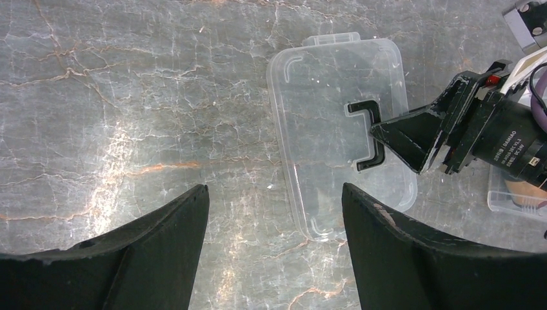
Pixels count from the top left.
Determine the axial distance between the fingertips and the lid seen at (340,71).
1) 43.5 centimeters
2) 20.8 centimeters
2
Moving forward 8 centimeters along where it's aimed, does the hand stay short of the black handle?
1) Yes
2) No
1
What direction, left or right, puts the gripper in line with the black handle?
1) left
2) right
2
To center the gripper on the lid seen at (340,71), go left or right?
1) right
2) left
1
